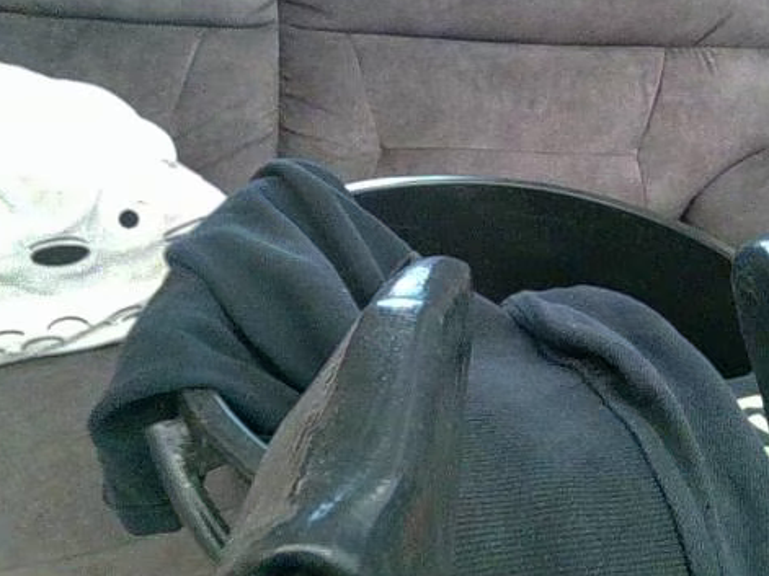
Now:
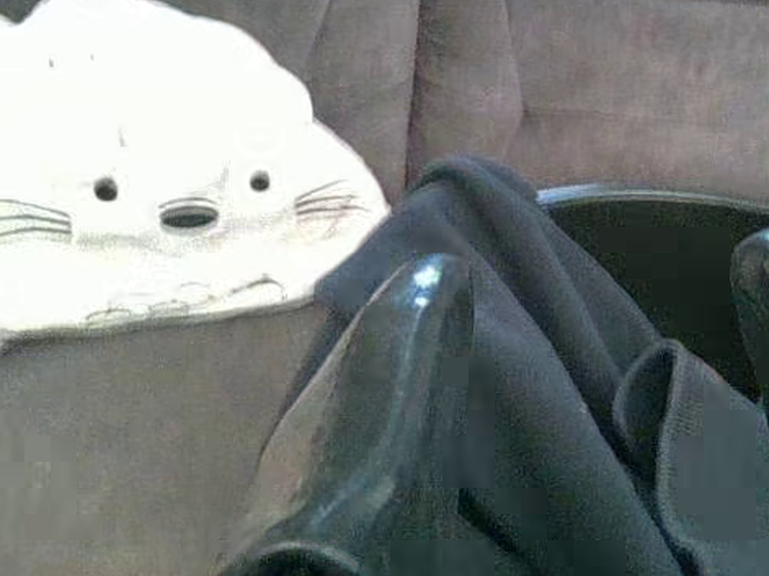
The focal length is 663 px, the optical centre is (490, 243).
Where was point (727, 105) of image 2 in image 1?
[558, 134]
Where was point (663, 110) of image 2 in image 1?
[504, 142]
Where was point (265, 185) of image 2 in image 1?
[133, 222]
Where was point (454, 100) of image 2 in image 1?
[316, 144]
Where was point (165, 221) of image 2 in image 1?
[36, 260]
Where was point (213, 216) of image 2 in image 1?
[83, 253]
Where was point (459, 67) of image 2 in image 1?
[318, 115]
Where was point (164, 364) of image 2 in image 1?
[40, 396]
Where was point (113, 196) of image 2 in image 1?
out of view
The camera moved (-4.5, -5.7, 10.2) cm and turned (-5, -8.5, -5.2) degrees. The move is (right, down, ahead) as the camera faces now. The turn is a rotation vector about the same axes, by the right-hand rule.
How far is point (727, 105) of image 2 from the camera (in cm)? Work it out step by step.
Same point in image 1: (558, 134)
Lens distortion: small
With the camera's turn undone = (558, 134) rotated by (5, 8.5, 5.2) degrees = (675, 81)
Disparity in x = 675 - 727 = -52 px
Pixels from centre = 675 - 490 = 185 px
Depth = (focal length * move right - pixels from centre * move ahead) / disparity = (663 * (-4.5) - 185 * 10.2) / (-52) = (-2983.5 - 1887) / (-52) = -4870.5 / (-52) = 93.7 cm
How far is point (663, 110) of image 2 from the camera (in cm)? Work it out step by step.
Same point in image 1: (504, 142)
Lens distortion: small
With the camera's turn undone = (504, 142) rotated by (5, 8.5, 5.2) degrees = (617, 86)
Disparity in x = 617 - 663 = -46 px
Pixels from centre = 617 - 490 = 127 px
Depth = (focal length * move right - pixels from centre * move ahead) / disparity = (663 * (-4.5) - 127 * 10.2) / (-46) = (-2983.5 - 1295.4) / (-46) = -4278.9 / (-46) = 93.0 cm
